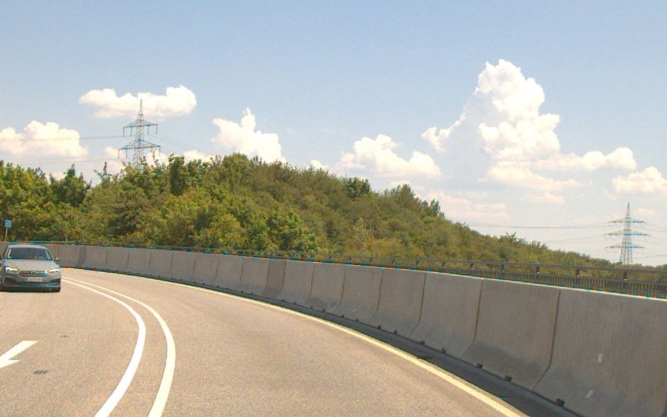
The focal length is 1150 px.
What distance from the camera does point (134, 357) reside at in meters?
16.2

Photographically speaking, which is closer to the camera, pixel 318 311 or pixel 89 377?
pixel 89 377

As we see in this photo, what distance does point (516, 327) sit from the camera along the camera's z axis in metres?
14.2

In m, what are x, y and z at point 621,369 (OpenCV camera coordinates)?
(2.61, 1.40, 10.45)

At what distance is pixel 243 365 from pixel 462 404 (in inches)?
166

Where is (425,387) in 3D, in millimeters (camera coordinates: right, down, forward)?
(1092, 2024, 13557)

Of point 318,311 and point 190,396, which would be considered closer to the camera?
point 190,396

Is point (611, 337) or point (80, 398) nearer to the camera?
point (611, 337)

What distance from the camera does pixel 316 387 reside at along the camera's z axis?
13.3 metres

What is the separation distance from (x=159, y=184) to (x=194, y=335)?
54.5 m

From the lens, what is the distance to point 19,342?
1853 centimetres

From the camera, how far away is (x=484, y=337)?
51.6 ft

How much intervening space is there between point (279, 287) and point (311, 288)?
12.7 ft

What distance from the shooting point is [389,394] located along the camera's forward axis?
42.0ft

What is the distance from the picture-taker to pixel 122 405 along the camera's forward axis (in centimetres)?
1140

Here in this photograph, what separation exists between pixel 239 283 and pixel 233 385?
83.9 feet

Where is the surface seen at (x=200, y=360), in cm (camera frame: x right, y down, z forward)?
(-186, 203, 1593)

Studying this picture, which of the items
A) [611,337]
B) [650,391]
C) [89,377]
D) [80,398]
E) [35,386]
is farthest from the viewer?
[89,377]

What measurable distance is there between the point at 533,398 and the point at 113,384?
4742mm

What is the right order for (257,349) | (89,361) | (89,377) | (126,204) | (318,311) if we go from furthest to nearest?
(126,204), (318,311), (257,349), (89,361), (89,377)

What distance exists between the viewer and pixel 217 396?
1236 cm

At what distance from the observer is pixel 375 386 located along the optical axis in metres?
13.5

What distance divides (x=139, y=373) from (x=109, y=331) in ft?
23.4
